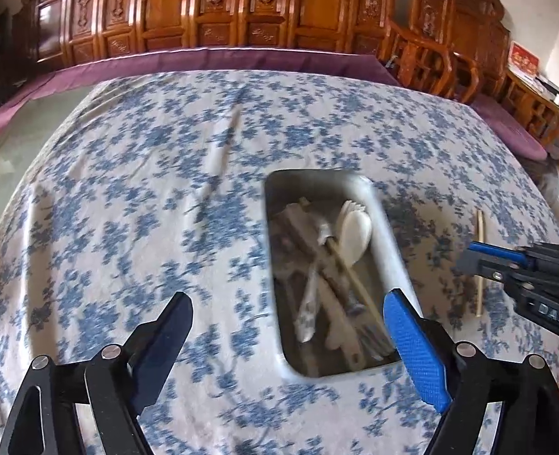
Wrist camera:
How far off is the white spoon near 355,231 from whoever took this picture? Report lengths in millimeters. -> 295 mm
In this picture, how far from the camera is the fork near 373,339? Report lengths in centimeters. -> 22.9 cm
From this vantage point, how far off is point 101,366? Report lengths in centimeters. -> 6.4 cm
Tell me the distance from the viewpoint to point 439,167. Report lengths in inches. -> 16.5 in
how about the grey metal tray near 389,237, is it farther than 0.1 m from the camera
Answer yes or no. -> yes
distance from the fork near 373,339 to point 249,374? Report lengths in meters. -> 0.114 m
